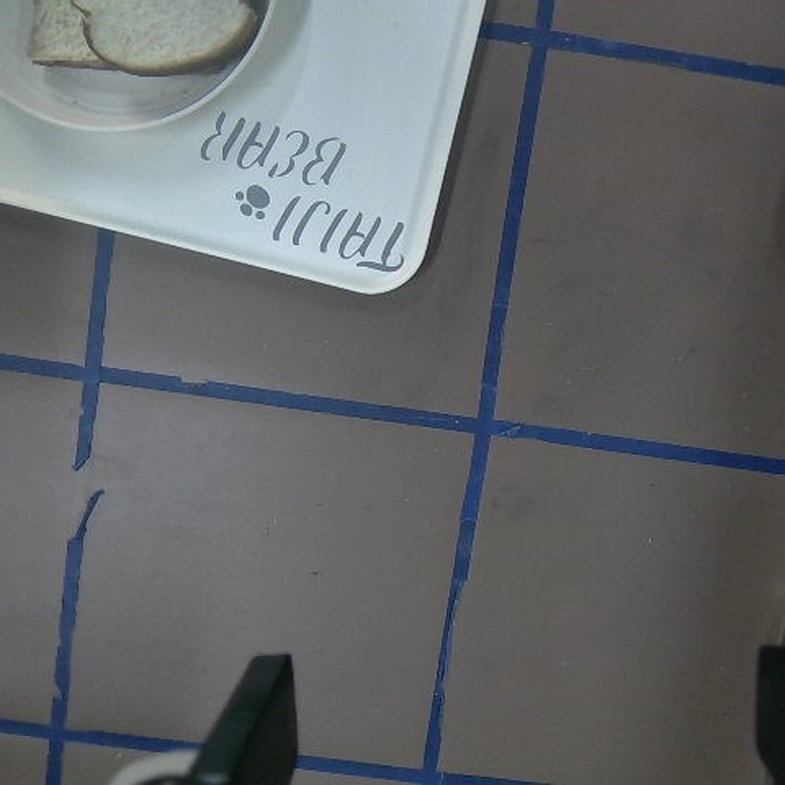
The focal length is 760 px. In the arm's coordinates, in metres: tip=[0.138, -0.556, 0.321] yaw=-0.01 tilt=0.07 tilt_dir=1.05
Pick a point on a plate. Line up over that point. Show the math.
Plate: pixel (85, 98)
Spot straight below the gripper: (467, 460)
Error right in the image ≈ -0.223 m
Error up in the image ≈ 0.225 m
Image right, in the arm's axes = (cos(yaw), sin(yaw)) = (cos(-0.01), sin(-0.01)) = (1.000, -0.010)
Image up, in the arm's axes = (-sin(yaw), cos(yaw)) = (0.010, 1.000)
Move = error right × image right + error up × image up = -0.223 × (1.000, -0.010) + 0.225 × (0.010, 1.000) = (-0.221, 0.227) m
New position = tip + move = (0.138, -0.556) + (-0.221, 0.227) = (-0.083, -0.329) m
Length of the move = √((-0.221)² + 0.227²) = 0.317 m
Lined up to begin with (within 0.02 m)? 0.317 ≥ 0.02, so no
